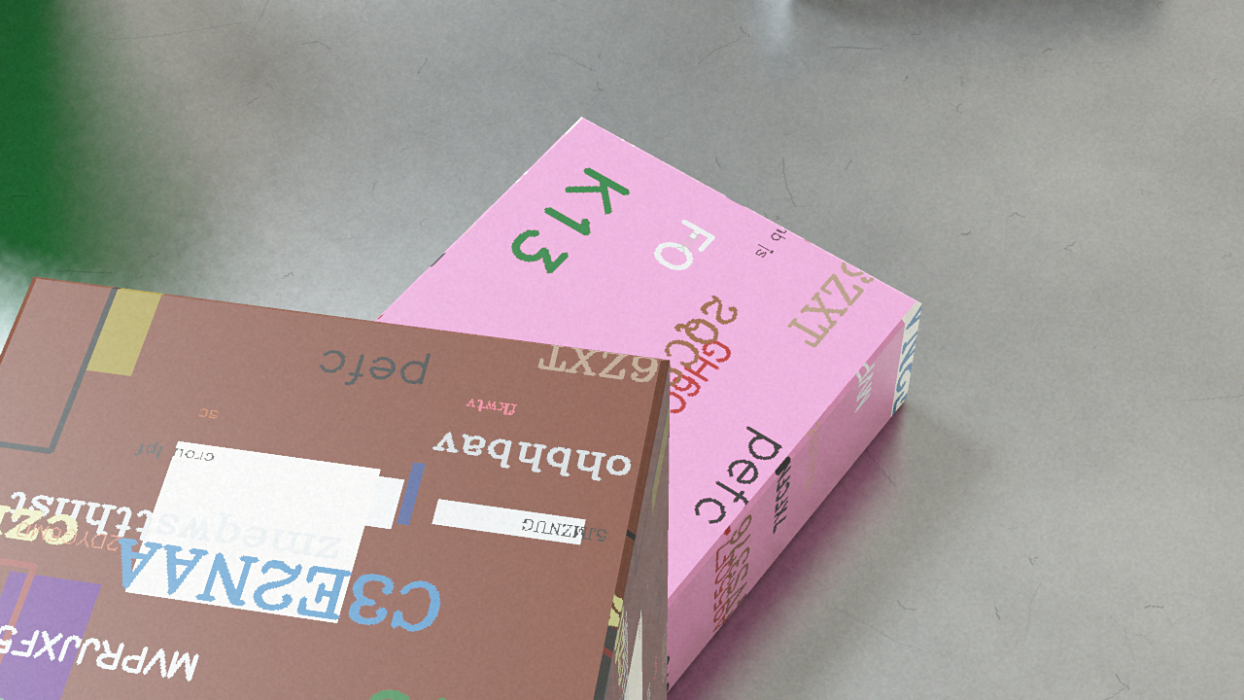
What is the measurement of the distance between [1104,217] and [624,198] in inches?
3.99

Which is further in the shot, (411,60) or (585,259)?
(411,60)

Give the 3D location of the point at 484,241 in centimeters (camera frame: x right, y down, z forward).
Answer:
(-2.5, -1.9, 38.8)

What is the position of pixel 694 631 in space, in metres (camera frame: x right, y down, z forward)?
(0.012, 0.047, 0.362)

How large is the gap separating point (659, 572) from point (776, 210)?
0.209 metres

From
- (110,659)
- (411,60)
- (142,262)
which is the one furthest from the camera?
(411,60)

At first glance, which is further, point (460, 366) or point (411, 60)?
point (411, 60)

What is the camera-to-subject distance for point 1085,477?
0.392 m

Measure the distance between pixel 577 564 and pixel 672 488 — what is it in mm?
162

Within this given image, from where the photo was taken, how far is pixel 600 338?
0.374 metres

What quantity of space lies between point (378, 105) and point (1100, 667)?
186mm

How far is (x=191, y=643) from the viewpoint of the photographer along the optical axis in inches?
7.50

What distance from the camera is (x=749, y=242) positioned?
387 millimetres

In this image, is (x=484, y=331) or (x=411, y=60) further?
(x=411, y=60)

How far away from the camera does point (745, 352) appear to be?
1.222 feet

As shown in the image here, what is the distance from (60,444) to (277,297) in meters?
0.217

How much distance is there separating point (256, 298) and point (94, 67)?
0.243 feet

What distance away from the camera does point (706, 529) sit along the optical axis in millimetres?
351

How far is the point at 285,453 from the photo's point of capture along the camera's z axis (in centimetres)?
20.2

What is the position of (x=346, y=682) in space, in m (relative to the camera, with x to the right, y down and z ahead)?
(-0.024, 0.029, 0.188)

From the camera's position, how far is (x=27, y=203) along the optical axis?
1.424 ft

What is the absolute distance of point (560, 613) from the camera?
192mm

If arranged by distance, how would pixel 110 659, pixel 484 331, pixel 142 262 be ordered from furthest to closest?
pixel 142 262, pixel 484 331, pixel 110 659
